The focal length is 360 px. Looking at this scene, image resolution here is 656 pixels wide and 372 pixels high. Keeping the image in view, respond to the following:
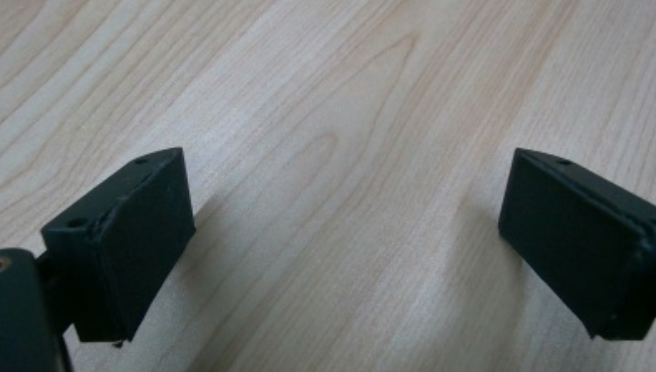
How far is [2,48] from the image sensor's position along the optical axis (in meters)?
0.119

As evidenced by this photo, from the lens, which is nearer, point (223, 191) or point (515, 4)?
point (223, 191)

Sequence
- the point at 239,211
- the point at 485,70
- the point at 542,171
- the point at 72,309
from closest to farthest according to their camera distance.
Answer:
1. the point at 72,309
2. the point at 542,171
3. the point at 239,211
4. the point at 485,70

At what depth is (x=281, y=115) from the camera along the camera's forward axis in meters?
0.112

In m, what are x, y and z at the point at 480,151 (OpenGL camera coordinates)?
(0.046, 0.010, -0.109)

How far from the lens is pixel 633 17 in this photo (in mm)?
132

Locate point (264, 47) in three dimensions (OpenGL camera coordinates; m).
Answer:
(-0.021, 0.047, -0.121)

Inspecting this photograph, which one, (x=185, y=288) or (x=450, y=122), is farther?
(x=450, y=122)

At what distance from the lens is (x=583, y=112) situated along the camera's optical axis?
116 millimetres

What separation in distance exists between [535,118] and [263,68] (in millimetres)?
89

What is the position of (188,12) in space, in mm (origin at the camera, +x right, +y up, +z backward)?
(-50, 62, -126)

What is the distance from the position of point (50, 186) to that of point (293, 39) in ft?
0.285

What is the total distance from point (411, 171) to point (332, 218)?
2.7 centimetres

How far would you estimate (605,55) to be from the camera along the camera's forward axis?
0.125 m

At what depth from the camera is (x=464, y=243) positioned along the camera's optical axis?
98mm

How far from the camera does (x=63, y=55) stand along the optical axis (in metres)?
0.118

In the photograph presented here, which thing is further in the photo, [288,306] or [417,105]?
[417,105]

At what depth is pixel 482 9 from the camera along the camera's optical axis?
131 mm

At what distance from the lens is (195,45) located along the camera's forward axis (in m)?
0.121

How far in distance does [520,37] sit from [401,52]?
4.4cm

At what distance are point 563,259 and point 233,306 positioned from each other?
0.243 feet

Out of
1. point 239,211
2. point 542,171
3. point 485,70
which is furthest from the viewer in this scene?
point 485,70

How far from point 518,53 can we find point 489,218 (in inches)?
2.47
